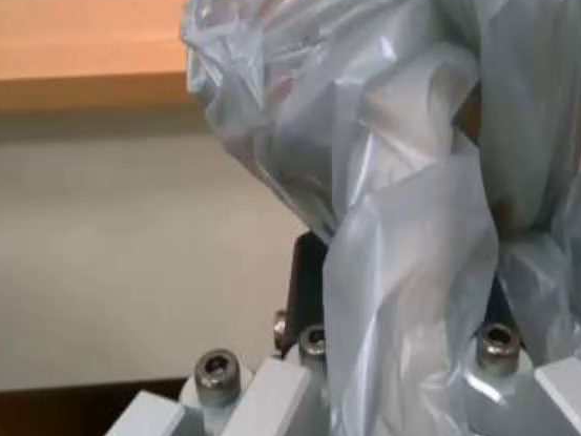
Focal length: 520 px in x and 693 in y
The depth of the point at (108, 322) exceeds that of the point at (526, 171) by 17 cm.
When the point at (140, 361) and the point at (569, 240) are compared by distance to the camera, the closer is the point at (569, 240).
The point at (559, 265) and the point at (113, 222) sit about 21 cm from each other.
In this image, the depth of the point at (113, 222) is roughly 27 cm.
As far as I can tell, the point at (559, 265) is 14 cm from the camera.
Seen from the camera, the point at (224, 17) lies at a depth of 12 cm.
